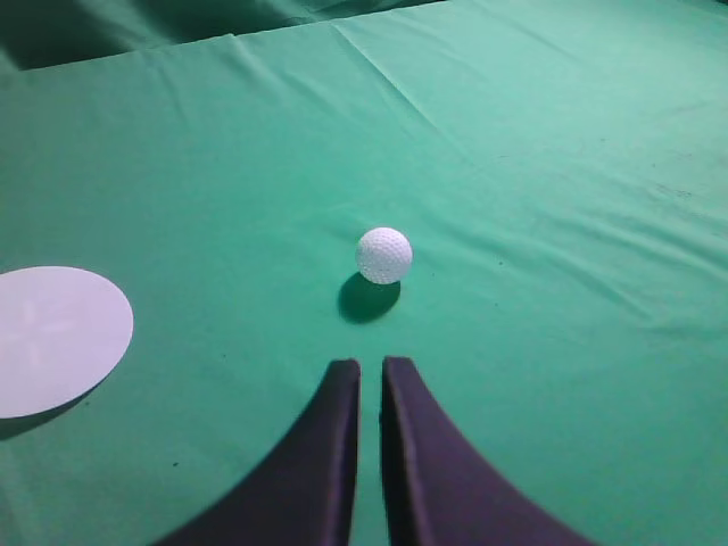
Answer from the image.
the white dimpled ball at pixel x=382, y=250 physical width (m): 0.038
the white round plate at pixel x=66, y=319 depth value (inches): 14.2
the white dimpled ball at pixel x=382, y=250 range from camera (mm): 367
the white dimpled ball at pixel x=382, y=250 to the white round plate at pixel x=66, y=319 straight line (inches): 8.2
